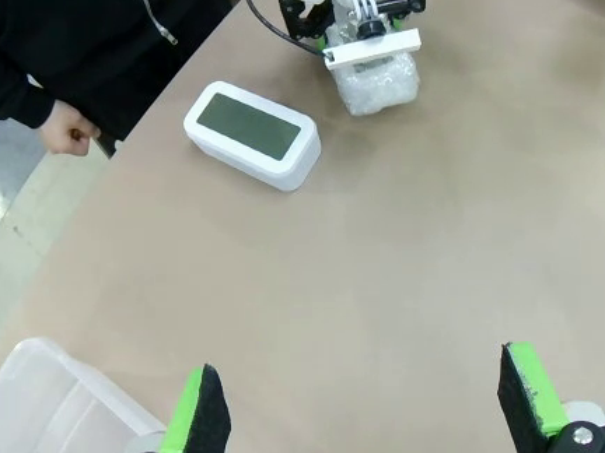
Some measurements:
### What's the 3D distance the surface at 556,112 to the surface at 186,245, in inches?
16.6 inches

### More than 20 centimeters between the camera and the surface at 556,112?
yes

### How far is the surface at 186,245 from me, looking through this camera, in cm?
52.1 centimeters

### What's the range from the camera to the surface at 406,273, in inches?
18.5 inches

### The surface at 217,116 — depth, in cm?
50.9 centimeters

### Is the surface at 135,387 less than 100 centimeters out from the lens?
yes

